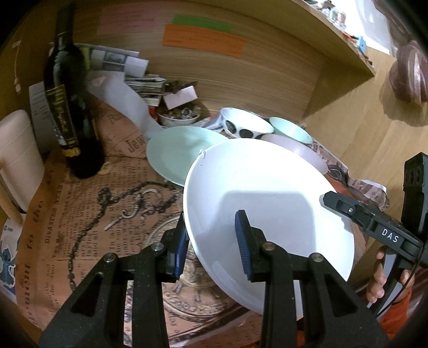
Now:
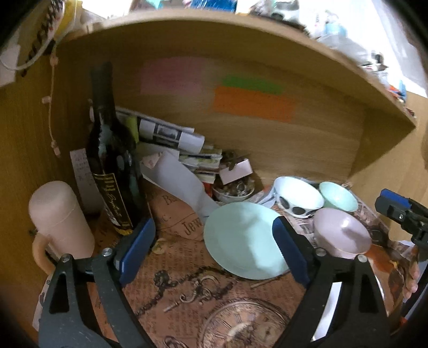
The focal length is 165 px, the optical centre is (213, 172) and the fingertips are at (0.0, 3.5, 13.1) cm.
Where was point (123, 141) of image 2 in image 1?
[75, 59]
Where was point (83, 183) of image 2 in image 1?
[38, 118]
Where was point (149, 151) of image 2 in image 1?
[98, 75]
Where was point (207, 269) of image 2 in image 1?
[150, 184]
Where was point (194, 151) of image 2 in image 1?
[139, 75]
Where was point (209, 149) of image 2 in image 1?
[155, 76]
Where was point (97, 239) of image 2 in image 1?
[47, 169]
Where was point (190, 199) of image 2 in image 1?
[134, 117]
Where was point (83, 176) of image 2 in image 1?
[38, 111]
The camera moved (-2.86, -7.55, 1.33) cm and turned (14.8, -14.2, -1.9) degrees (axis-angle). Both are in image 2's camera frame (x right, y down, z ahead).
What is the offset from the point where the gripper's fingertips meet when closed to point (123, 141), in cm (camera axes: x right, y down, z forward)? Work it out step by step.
Same point in image 1: (75, 59)
Lens distortion: too large to triangulate
Depth ≈ 17.9 cm
Right of the camera ≈ -11.2 cm
Down from the camera ≈ -3.9 cm
Offset = (right, down, depth) - fingertips = (-11.2, -3.9, 17.9) - (0.0, 3.5, 13.1) = (-11.2, -7.4, 4.8) cm
Would closing now pinch that exact spot? no
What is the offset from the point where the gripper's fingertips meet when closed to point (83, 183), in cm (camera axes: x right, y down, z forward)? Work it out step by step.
Same point in image 1: (38, 118)
Lens distortion: too large to triangulate
Depth ≈ 22.0 cm
Right of the camera ≈ -22.8 cm
Down from the camera ≈ 1.9 cm
Offset = (right, down, depth) - fingertips = (-22.8, 1.9, 22.0) - (0.0, 3.5, 13.1) = (-22.8, -1.6, 8.9) cm
Would closing now pinch that exact spot? no
